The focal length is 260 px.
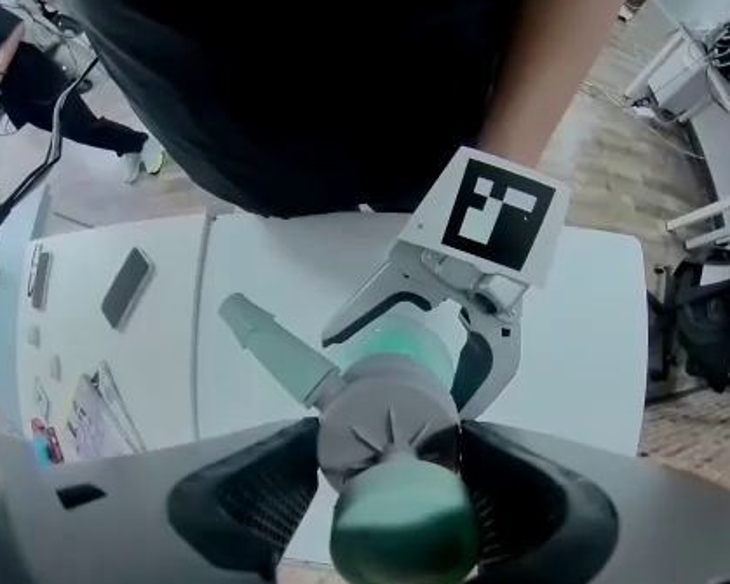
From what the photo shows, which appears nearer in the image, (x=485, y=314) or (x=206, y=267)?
(x=485, y=314)

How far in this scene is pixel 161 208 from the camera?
1.280 m

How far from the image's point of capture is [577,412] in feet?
1.071

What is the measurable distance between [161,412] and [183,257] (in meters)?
0.274

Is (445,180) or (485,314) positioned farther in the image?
(485,314)

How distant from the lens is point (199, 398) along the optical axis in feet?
1.263

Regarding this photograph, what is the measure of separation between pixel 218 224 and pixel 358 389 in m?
0.436

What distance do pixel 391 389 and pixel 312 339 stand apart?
0.990 ft

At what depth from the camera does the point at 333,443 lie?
0.096 metres

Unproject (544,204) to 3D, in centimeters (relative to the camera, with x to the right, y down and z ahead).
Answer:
(9.1, -4.6, 11.4)

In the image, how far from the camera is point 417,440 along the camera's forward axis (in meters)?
0.089

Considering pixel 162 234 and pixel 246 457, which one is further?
pixel 162 234

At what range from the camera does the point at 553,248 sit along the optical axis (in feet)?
0.390

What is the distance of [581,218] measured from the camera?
1088mm

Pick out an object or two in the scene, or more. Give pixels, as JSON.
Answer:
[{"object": "nozzle", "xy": [272, 337]}, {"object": "phone", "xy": [122, 288]}]

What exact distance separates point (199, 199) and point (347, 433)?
5.055 feet

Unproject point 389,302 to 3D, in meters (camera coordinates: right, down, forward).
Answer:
(0.017, 0.008, 0.188)

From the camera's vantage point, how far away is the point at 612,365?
32.8 centimetres
